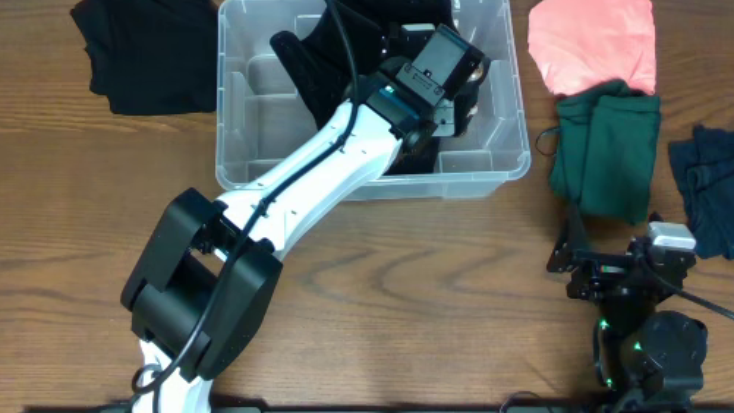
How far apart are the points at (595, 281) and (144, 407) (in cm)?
46.9
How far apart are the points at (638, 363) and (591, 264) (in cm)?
11.6
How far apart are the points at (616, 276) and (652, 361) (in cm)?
11.7
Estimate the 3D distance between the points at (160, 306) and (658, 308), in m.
0.43
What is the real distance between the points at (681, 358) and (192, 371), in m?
0.41
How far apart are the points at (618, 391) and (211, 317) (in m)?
0.43
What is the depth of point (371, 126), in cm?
57.2
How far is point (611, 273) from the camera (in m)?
0.69
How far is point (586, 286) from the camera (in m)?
0.71
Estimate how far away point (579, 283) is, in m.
0.71
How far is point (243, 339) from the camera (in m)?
0.51
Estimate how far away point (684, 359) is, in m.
0.58
